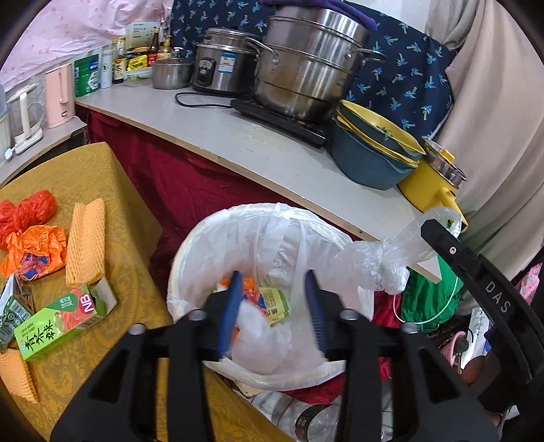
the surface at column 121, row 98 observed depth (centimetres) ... 49
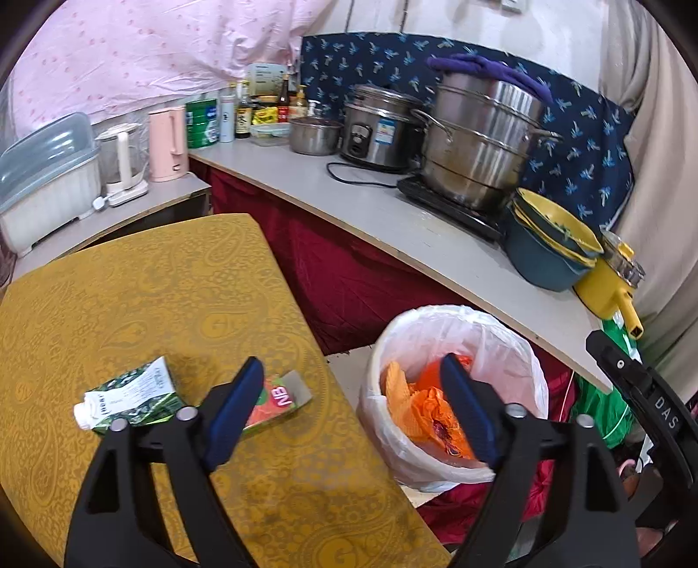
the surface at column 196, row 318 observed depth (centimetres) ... 31
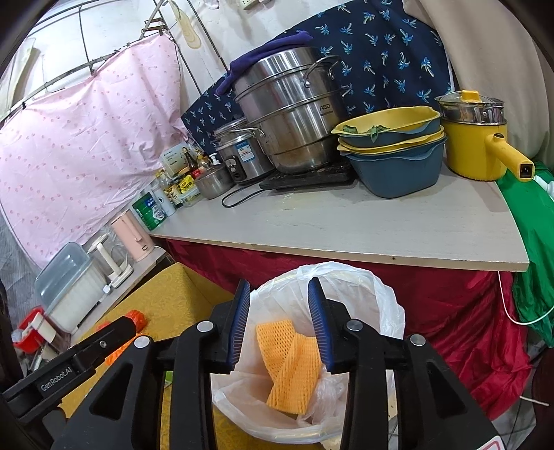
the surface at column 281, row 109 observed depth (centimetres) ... 43
